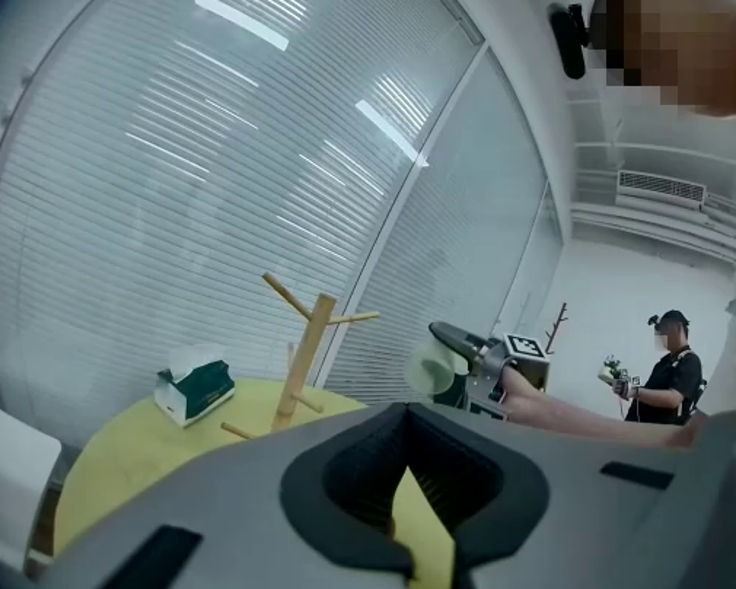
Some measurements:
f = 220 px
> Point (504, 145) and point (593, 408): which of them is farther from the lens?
point (593, 408)
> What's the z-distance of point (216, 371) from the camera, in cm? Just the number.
41.9
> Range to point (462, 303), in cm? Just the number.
101.1
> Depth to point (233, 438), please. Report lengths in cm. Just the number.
34.9
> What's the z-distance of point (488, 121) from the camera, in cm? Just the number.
77.0
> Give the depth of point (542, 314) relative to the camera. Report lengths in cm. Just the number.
182.0
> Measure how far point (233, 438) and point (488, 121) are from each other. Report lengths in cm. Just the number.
140.7
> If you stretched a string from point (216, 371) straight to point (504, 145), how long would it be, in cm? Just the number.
144.3
